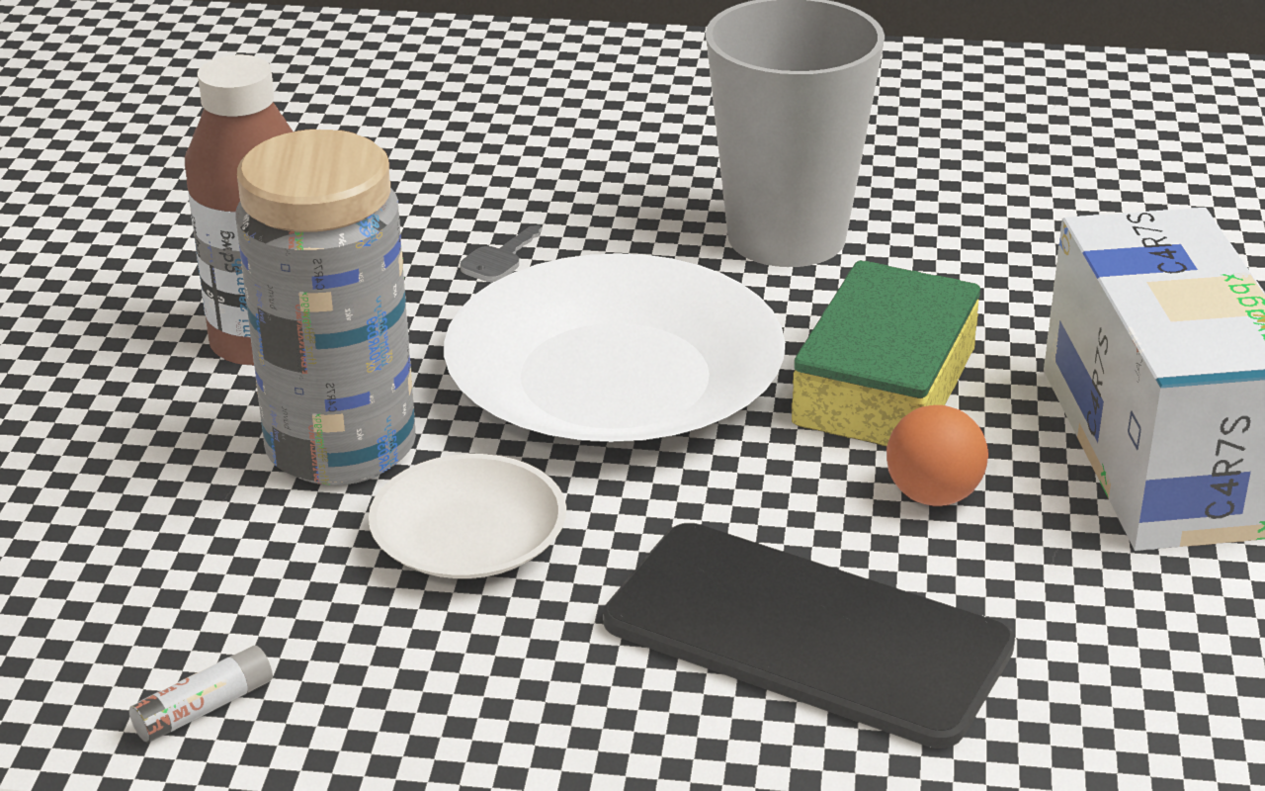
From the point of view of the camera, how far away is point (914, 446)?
84.6 centimetres

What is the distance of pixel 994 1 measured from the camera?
4.160 ft

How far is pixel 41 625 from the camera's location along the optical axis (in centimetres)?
81.2

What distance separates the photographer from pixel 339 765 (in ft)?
2.46

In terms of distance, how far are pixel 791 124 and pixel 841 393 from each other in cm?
14.0

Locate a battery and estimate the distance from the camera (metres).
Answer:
(201, 693), 0.763 metres

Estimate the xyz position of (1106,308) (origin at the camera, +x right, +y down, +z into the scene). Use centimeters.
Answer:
(18.5, -3.4, 85.5)

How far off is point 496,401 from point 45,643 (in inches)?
8.15

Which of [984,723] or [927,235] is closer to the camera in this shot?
[984,723]

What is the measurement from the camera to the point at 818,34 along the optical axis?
1.02m

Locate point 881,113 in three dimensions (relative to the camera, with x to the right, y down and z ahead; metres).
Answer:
(0.130, -0.148, 1.146)

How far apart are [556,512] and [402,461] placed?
0.276 ft

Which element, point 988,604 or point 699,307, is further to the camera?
point 699,307

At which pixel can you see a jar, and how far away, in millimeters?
(326,305), 826 millimeters

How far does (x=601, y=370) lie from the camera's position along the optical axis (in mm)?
942

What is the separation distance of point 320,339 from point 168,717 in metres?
0.16

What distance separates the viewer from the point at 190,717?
762 millimetres

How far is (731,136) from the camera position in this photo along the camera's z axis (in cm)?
98.7

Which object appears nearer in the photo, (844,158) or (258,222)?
(258,222)
